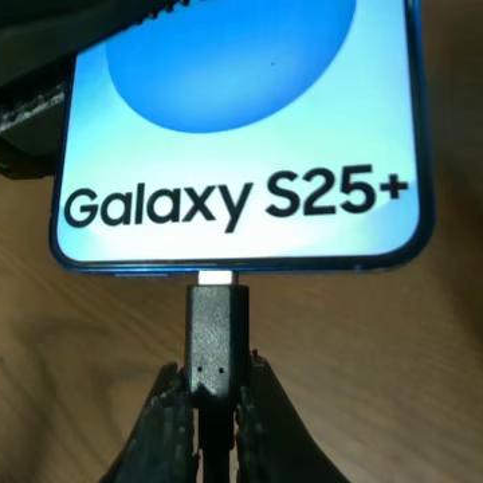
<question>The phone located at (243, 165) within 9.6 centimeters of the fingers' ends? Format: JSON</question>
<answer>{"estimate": true}</answer>
